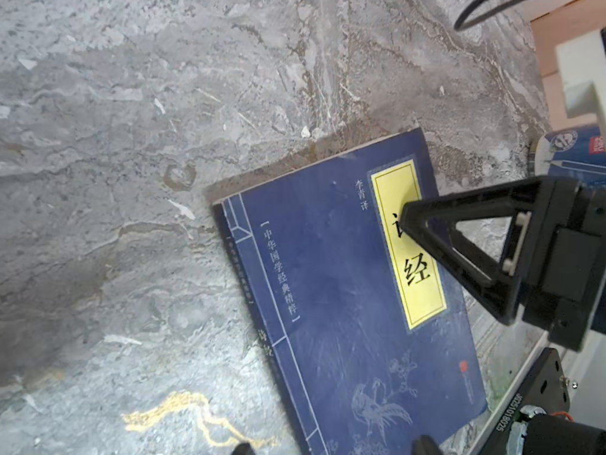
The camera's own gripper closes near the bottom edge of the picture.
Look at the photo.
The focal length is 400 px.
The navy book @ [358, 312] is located 0.123 meters from the end effector's fingertips.
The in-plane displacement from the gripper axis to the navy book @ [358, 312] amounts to 0.013 meters right and 0.048 meters down.
